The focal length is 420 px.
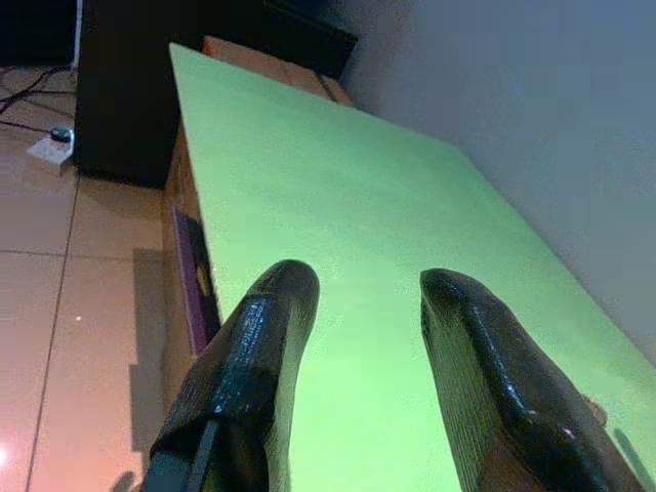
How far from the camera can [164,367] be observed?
29.33 inches

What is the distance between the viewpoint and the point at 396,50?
82.7 cm

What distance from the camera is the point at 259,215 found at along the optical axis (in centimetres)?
28.0

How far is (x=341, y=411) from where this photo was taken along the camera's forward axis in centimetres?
19.8

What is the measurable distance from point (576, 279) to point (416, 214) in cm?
22.7

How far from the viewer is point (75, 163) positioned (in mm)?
940

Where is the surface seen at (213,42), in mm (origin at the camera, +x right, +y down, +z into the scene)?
(-222, -385, 777)

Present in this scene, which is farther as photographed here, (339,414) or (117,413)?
(117,413)

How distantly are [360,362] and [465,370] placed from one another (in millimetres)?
159

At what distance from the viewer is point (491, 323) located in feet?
0.23

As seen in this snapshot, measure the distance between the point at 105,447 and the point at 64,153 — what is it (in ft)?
2.27

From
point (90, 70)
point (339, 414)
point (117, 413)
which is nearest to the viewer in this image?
point (339, 414)

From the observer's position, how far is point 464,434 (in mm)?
73

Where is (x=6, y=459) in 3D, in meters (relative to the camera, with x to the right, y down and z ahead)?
(-0.438, 0.286, 0.560)

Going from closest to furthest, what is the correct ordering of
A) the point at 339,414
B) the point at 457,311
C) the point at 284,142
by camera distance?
the point at 457,311 → the point at 339,414 → the point at 284,142

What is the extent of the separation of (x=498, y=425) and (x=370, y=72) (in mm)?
930

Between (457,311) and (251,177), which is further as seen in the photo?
(251,177)

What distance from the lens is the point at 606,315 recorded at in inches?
18.77

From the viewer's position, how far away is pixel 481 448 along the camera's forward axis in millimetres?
66

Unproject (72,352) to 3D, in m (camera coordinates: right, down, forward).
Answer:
(-0.437, 0.177, 0.696)

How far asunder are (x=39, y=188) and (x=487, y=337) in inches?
42.57

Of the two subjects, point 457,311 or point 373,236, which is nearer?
point 457,311

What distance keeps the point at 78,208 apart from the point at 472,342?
1029 mm
